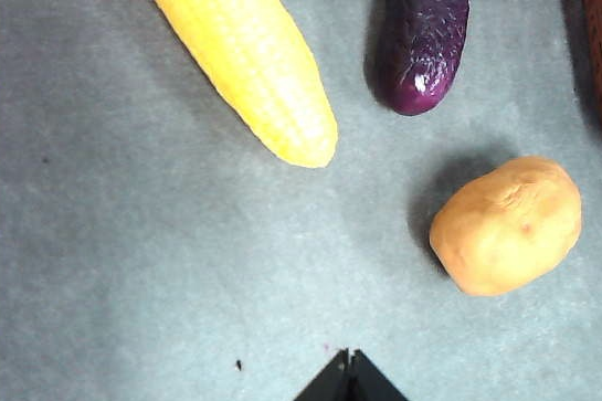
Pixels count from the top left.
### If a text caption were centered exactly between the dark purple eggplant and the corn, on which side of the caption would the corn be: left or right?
left

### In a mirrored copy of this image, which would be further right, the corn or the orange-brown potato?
the corn

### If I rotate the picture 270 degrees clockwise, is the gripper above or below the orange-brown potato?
below

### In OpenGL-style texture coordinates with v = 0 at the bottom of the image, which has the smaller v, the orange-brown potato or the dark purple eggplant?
the orange-brown potato

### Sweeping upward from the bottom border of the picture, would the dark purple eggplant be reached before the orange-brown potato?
no

